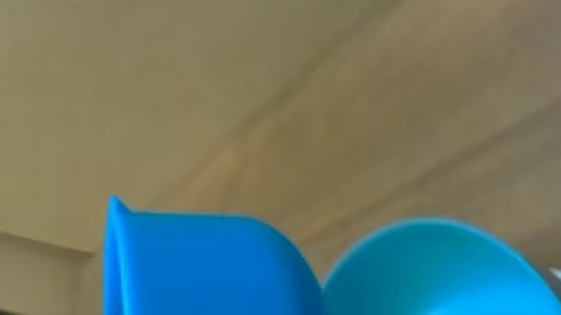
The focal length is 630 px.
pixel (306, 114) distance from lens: 57.8 cm.
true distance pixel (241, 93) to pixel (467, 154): 26.1 cm.
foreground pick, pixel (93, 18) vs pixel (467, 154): Pixel (467, 154).
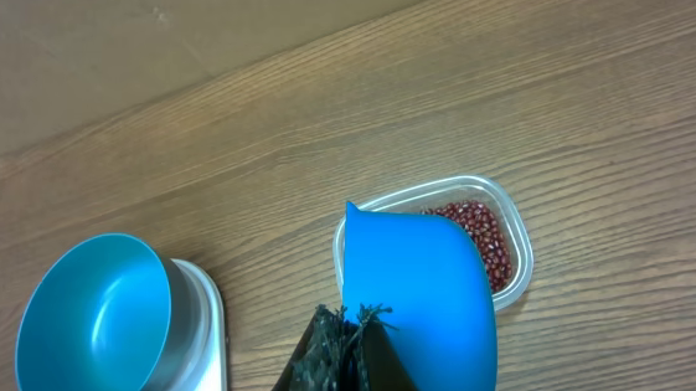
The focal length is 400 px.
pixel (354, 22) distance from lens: 53.6 cm.
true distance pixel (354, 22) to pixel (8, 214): 57.7 cm.
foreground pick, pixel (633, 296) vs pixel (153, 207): Pixel (633, 296).
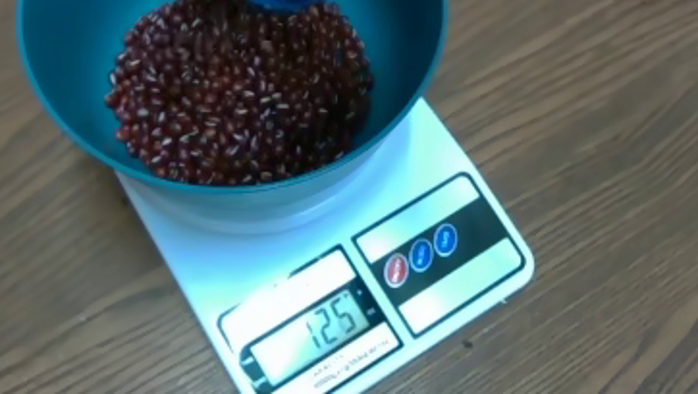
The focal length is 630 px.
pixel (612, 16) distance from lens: 37.9 cm.
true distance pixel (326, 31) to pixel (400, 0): 3.7 cm.
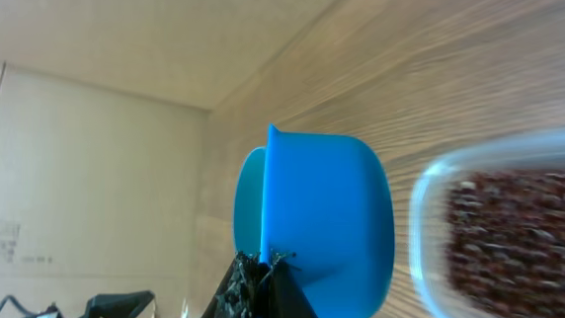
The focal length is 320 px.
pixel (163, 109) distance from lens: 111.0 cm.
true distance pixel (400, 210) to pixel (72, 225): 101.1 cm.
